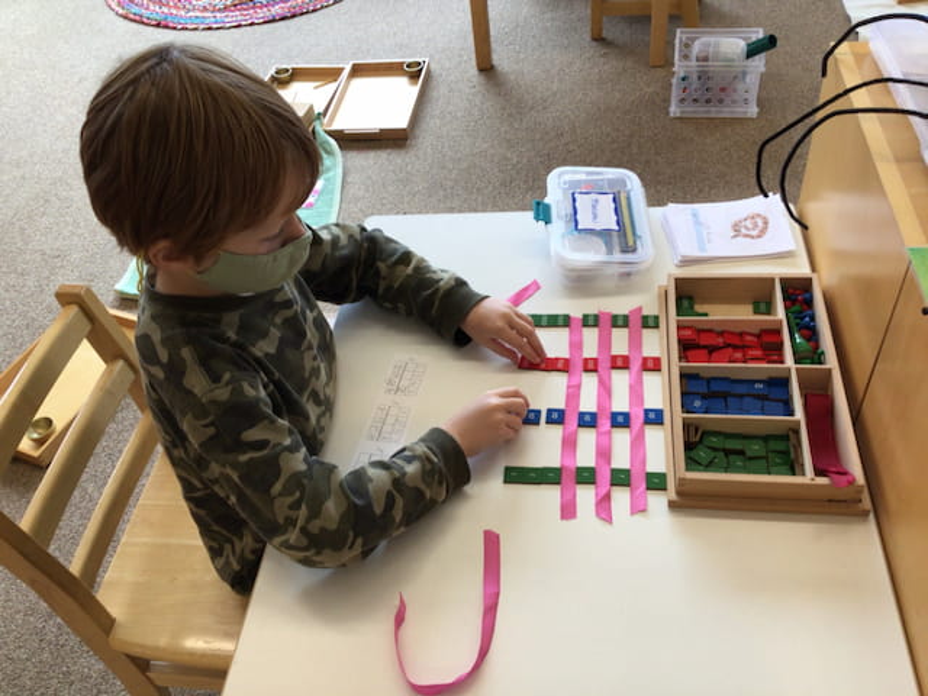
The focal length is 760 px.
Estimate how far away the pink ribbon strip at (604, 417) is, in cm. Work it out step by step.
Opposite edges: (602, 311), (604, 521)
Physical span: about 23.4 cm
Span in the image = sqrt((604 - 602)^2 + (521 - 311)^2) = 210 px
Depth = focal length * physical span / span in the image = 760 * 23.4 / 210 = 84.7 cm
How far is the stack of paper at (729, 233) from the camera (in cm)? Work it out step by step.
Opposite edges: (666, 236), (791, 223)
Physical span: about 17.0 cm
Span in the image = sqrt((791 - 666)^2 + (236 - 223)^2) = 126 px
Depth = focal length * physical span / span in the image = 760 * 17.0 / 126 = 102.5 cm
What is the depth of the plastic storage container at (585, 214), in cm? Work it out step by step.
Opposite edges: (533, 218), (649, 218)
Physical span: about 16.1 cm
Span in the image = 649 - 533 = 116 px
Depth = focal length * physical span / span in the image = 760 * 16.1 / 116 = 105.5 cm
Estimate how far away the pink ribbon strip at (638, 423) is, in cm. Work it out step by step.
Opposite edges: (635, 307), (638, 513)
Physical span: about 22.7 cm
Span in the image = sqrt((638 - 635)^2 + (513 - 307)^2) = 206 px
Depth = focal length * physical span / span in the image = 760 * 22.7 / 206 = 83.7 cm
